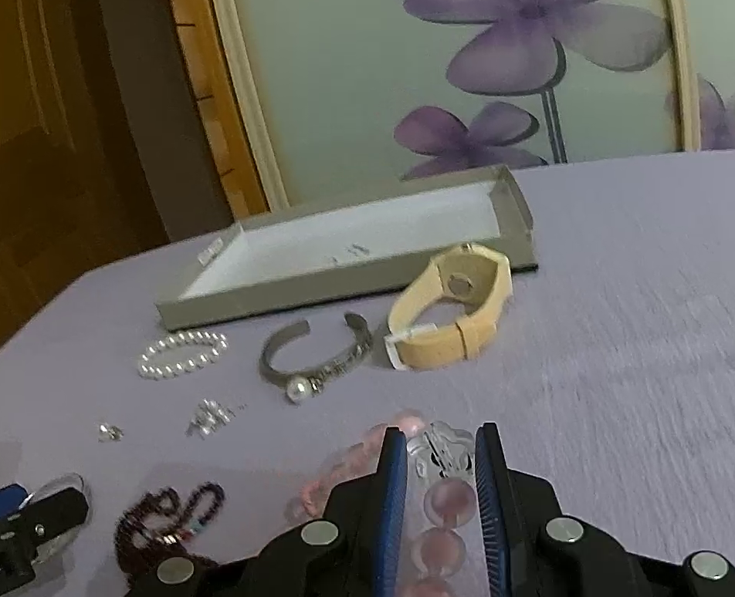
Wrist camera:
- the point at (42,338) depth from viewpoint: 48.8 cm.
- the point at (639,123) distance to camera: 74.2 cm.
- depth at the point at (574,482): 15.2 cm.
- farthest of the point at (575,415) and the point at (198,61): The point at (198,61).
- the point at (472,226) distance from lens: 39.2 cm.
- the point at (42,338) ↔ the point at (613,332) distance: 59.5 cm.
